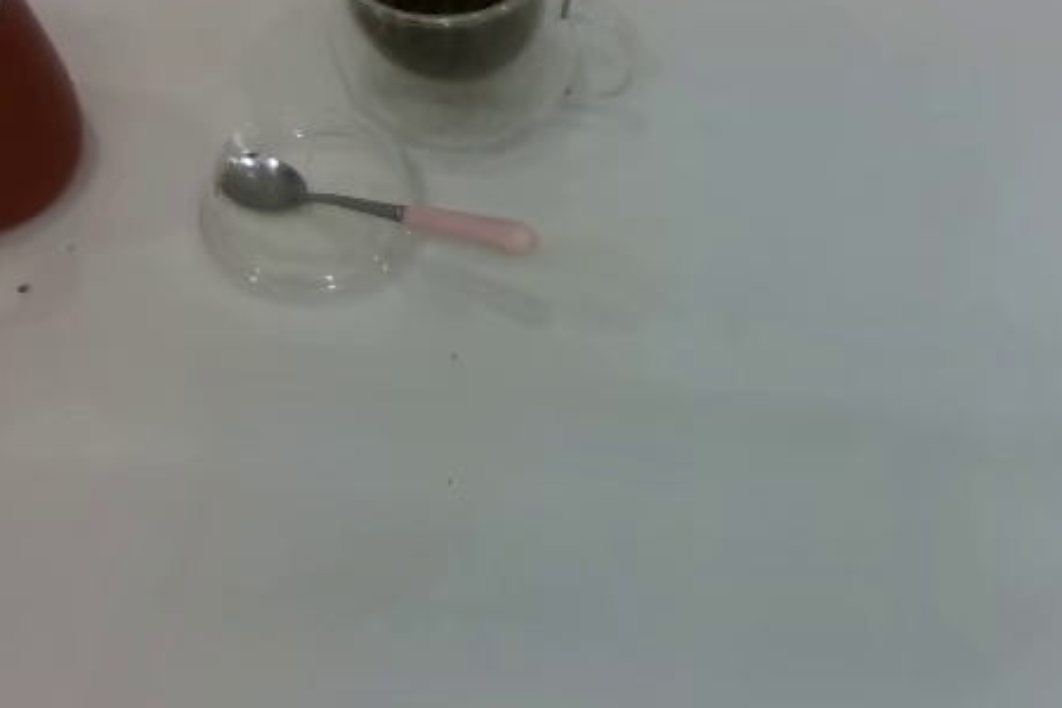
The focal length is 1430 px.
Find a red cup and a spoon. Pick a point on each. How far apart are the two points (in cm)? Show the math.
Red cup: at (10, 109), depth ≈ 52.5 cm
Spoon: at (260, 185), depth ≈ 57.4 cm
Difference across the image ≈ 7.7 cm
Depth difference = 57.4 - 52.5 = 4.9 cm
Straight-line distance = sqrt(difference across the image^2 + depth difference^2) = sqrt(7.7^2 + 4.9^2) = 9.1 cm
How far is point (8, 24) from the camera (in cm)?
51.1
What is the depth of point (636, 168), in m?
0.59
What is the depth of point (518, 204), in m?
0.58
